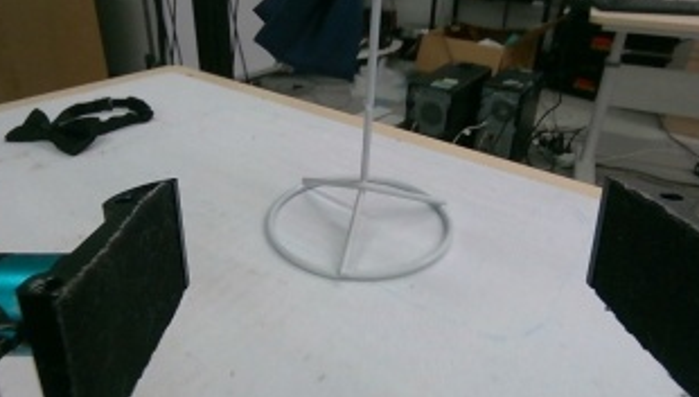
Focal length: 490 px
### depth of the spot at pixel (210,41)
148.8 cm

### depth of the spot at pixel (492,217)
38.2 cm

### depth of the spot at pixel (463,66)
183.0 cm

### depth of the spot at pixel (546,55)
265.8 cm

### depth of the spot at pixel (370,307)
29.0 cm

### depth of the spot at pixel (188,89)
63.8 cm

